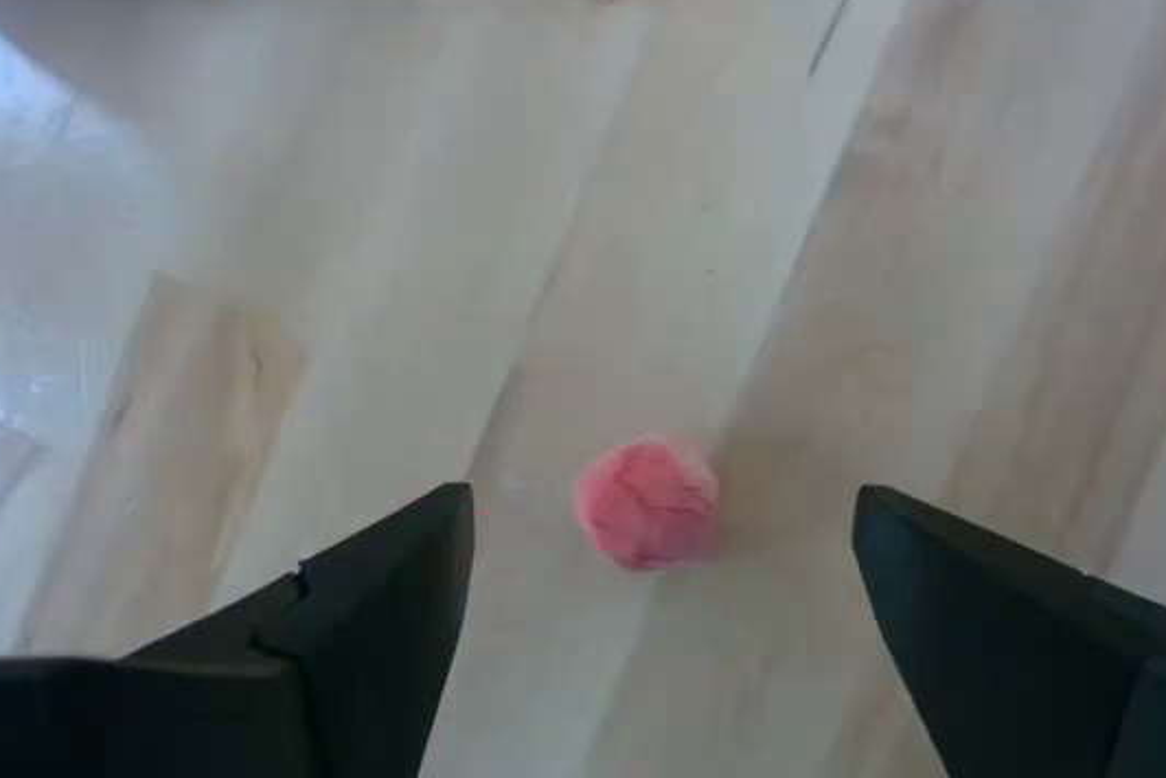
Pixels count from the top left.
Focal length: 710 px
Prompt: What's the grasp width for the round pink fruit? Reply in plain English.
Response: The round pink fruit: about 0.029m.

